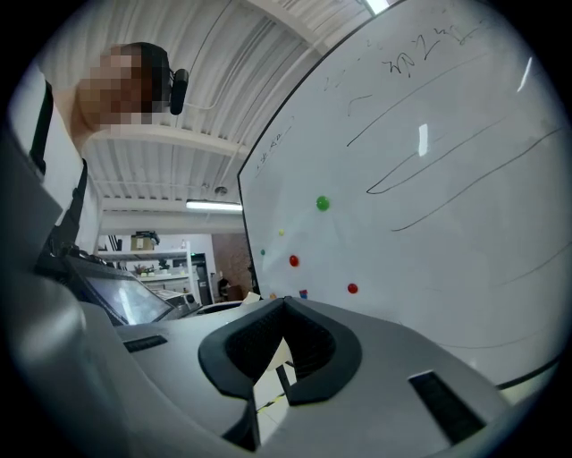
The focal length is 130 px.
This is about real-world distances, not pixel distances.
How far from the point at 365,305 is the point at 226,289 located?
17.350 feet

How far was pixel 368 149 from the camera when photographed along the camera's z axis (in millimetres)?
207

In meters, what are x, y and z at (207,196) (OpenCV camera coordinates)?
(-1.556, -0.607, 2.400)

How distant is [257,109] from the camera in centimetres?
124.2

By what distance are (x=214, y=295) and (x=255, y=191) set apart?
6.982m

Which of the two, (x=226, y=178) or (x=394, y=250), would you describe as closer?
(x=394, y=250)

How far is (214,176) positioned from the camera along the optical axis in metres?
2.003

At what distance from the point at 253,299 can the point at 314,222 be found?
20.4 cm

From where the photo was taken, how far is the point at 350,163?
0.777ft

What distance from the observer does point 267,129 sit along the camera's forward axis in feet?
1.536

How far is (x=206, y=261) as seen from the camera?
551.8 centimetres

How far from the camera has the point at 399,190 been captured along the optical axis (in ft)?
0.571

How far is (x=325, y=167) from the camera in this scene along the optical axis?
281mm

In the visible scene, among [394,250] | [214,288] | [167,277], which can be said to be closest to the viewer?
[394,250]

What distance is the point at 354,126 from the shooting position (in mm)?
223

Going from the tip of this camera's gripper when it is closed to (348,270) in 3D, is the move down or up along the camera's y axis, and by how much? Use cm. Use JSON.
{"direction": "down", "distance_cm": 3.1}

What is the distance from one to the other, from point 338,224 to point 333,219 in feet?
0.046

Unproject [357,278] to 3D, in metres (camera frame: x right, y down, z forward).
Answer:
(0.130, 0.096, 0.229)

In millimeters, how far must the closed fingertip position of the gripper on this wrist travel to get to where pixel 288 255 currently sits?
270

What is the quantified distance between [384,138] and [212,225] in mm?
3261

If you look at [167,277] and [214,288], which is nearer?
[167,277]

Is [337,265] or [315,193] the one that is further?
[315,193]

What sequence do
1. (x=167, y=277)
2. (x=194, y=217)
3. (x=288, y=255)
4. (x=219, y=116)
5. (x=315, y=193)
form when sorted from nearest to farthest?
(x=315, y=193)
(x=288, y=255)
(x=219, y=116)
(x=167, y=277)
(x=194, y=217)

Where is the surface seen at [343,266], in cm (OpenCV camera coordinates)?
(11.1, 7.6, 25.1)

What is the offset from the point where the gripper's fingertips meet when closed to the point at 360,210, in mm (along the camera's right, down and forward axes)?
(139, -83, 120)

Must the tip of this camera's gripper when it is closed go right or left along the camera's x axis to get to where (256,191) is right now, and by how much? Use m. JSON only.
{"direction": "left", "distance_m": 0.117}

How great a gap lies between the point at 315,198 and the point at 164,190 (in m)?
2.737
